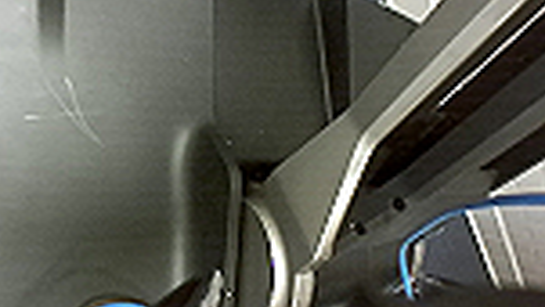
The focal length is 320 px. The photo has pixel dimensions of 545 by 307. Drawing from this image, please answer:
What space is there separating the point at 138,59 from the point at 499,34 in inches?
9.42

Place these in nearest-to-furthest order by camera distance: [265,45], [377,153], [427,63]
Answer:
[427,63] < [377,153] < [265,45]

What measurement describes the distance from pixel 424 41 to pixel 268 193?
144 millimetres

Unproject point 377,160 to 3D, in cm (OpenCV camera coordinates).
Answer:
(6.7, 0.5, 21.1)

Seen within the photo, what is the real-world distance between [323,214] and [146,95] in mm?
169

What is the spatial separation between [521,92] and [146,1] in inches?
10.39

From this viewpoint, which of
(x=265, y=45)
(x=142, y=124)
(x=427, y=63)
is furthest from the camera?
(x=265, y=45)

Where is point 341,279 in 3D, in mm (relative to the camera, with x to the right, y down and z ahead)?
(54, 100, 255)

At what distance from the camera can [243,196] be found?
0.878ft

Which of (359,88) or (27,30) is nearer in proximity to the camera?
(27,30)

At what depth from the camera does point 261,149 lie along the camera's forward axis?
361mm

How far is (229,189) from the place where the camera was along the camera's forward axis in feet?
0.844

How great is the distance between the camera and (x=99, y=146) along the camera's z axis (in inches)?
9.35

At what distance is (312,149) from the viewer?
0.228 metres

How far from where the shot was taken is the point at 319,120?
1.367ft

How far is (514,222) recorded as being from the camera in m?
1.247

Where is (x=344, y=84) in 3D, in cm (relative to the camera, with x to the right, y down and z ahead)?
(9.0, -8.6, 41.5)

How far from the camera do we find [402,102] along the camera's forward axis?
0.626ft

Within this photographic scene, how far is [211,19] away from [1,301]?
0.271m

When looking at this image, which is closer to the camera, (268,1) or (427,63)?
(427,63)

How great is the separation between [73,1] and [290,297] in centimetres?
26.8

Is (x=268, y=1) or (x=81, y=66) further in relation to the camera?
(x=268, y=1)

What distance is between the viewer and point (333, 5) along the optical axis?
0.430 m
